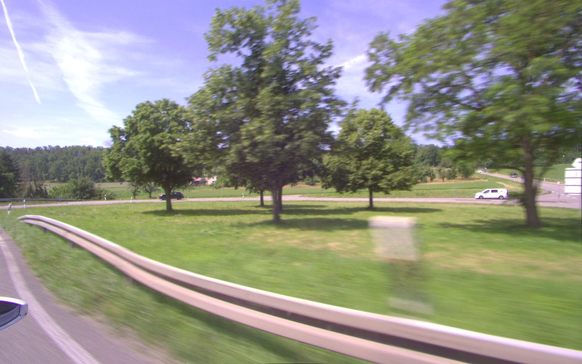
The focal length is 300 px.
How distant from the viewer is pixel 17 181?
50.3 m

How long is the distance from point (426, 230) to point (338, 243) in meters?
7.02

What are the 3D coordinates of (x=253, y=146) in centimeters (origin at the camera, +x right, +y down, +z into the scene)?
(-182, -188, 1427)

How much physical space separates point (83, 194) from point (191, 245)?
70.8 m

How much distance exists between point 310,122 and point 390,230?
6473 mm

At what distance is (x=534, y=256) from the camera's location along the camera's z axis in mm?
8629

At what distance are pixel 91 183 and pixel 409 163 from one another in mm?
66501

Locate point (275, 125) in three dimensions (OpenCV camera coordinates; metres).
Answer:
(-0.82, -3.10, 15.45)

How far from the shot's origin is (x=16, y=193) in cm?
5600

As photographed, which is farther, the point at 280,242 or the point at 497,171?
the point at 497,171

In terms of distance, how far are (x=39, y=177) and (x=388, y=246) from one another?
75396 millimetres

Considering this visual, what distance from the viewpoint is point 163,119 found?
85.5 feet

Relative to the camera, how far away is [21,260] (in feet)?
21.2

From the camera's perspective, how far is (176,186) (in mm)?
29334

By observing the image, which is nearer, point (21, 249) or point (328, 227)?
point (21, 249)

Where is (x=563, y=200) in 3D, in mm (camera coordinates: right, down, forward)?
(47770, 2152, 52139)

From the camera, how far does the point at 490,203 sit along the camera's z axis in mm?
50698

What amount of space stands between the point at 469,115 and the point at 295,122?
466 inches

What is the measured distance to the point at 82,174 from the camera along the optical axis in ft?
219

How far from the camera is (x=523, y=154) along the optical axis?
1427 cm

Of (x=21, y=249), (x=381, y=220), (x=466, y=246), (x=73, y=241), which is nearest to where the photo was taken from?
(x=73, y=241)

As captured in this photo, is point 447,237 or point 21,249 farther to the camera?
point 447,237

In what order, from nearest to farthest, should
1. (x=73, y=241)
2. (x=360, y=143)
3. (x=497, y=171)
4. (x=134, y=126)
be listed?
(x=73, y=241), (x=497, y=171), (x=134, y=126), (x=360, y=143)
